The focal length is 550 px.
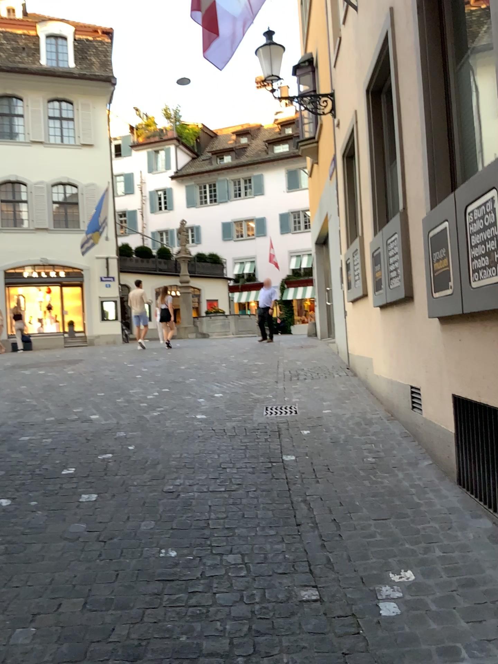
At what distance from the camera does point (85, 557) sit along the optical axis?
281 cm

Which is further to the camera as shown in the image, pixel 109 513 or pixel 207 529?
pixel 109 513

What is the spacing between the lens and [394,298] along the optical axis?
192 inches

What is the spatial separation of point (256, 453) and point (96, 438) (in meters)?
1.48

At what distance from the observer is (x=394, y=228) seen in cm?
482

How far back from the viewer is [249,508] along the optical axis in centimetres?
341

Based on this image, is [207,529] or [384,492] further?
[384,492]

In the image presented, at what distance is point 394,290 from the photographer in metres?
4.86

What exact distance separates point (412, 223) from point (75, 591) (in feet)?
10.6

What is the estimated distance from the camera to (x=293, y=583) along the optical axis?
2535 millimetres

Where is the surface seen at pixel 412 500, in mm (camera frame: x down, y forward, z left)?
(1070, 3375, -1001)

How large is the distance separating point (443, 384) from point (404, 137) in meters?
1.82

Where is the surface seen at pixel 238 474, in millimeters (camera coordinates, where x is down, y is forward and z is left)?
(1083, 4008, 67)

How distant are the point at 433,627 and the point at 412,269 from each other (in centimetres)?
265

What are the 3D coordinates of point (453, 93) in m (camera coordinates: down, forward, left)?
(-1.56, 3.74, -1.39)

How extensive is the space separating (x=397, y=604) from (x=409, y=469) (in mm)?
1681

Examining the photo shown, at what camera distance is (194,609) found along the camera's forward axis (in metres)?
2.36

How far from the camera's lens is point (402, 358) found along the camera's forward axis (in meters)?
4.86

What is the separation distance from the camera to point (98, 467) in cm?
416

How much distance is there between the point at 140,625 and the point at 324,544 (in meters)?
1.05
